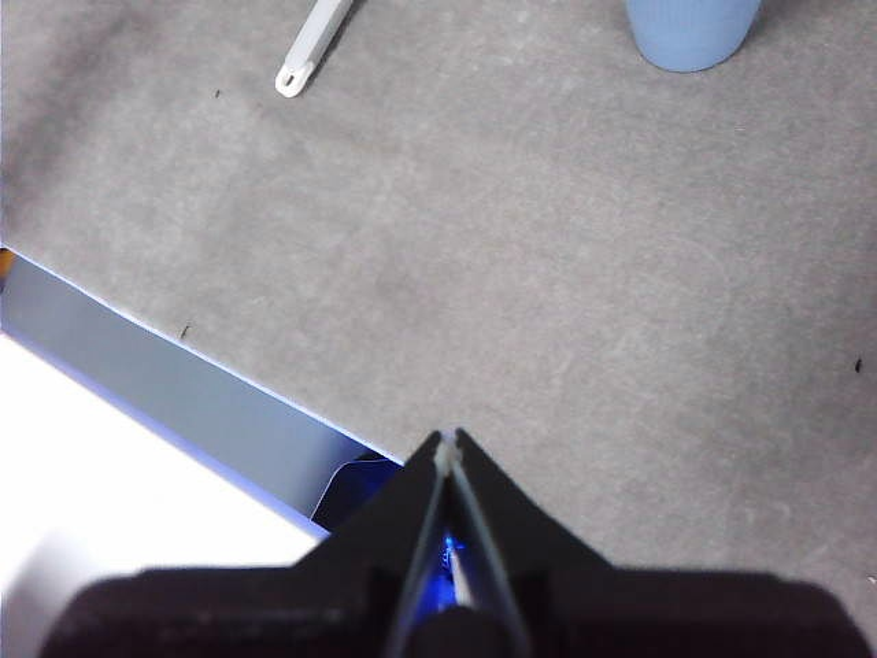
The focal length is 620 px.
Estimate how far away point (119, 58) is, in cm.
44.4
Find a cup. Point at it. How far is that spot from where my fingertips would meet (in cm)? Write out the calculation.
Where the fingertips would meet: pixel (448, 446), depth ≈ 13.4 cm
Cup: pixel (683, 34), depth ≈ 28.2 cm
Ahead = object depth - fingertip depth = 28.2 - 13.4 = 14.8 cm
Right of the fingertips ≈ 10.6 cm
Down from the fingertips ≈ -15.8 cm
Total distance = √(ahead² + right² + down²) = √(14.8² + 10.6² + (-15.8)²) = 24.1 cm
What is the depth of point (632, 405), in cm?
28.8
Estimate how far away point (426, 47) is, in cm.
36.7
